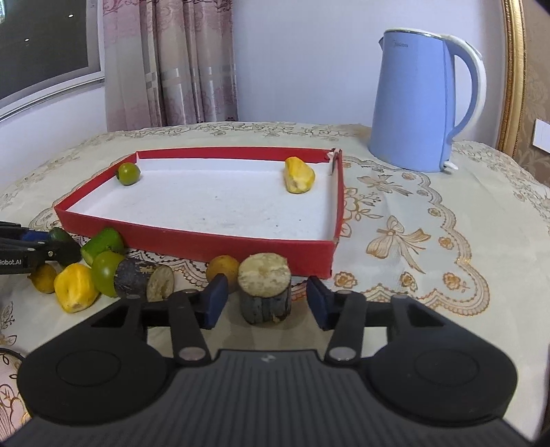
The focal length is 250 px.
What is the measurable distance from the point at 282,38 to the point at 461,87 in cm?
87.7

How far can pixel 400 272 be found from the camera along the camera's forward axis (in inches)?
7.21

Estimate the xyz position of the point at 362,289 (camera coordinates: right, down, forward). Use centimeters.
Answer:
(7.1, 5.3, 17.6)

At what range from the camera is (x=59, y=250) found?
0.187 m

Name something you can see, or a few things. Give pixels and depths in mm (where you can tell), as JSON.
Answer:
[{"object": "smooth pale blue kettle", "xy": [418, 103], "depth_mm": 316}, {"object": "smooth green round fruit", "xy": [105, 273], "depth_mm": 164}, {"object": "small brown-yellow round fruit", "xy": [222, 269]}, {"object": "worktop", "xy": [430, 261], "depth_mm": 194}, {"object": "shallow red tray", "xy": [206, 246], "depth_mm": 190}, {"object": "yellow wedge", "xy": [298, 174], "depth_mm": 288}]

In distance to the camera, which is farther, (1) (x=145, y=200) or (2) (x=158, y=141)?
(2) (x=158, y=141)

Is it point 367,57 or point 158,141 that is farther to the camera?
point 367,57

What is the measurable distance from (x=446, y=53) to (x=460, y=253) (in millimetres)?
302

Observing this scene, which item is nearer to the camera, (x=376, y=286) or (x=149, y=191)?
(x=376, y=286)

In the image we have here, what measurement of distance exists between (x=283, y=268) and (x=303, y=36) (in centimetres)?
122.7

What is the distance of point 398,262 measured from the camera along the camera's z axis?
7.55 inches

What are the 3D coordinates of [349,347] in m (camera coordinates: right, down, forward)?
(0.022, 0.034, 0.059)

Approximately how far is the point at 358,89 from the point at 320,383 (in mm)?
1192

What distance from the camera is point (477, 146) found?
0.509m

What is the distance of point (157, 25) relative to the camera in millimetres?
749

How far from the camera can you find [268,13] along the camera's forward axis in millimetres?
986

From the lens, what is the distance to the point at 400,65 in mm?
306

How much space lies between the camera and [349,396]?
42mm
